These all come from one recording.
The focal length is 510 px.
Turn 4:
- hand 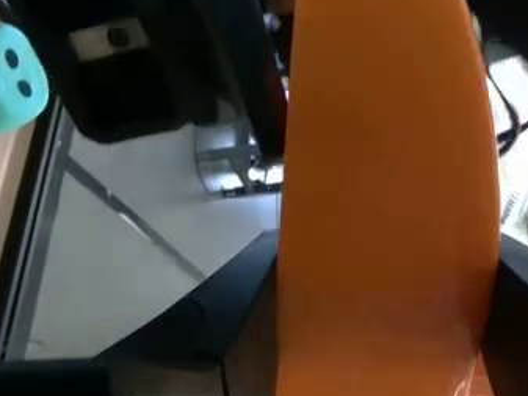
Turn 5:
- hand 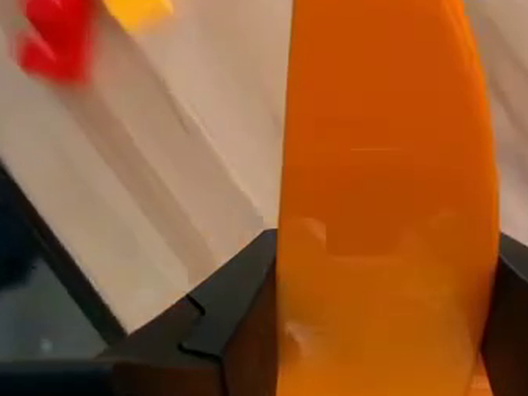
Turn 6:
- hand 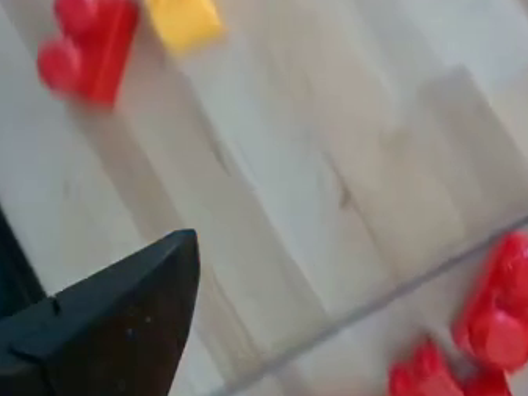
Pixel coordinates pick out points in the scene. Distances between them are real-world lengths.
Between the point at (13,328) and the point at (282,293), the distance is 22.4 centimetres.
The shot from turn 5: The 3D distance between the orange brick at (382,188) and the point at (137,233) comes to 31.6 centimetres.
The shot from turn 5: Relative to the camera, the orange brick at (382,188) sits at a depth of 8.2 centimetres.
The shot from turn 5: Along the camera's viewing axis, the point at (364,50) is 7.9 centimetres out.
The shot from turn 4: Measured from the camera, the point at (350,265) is 8.3 centimetres away.
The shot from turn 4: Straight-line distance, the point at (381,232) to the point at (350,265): 0.7 centimetres.
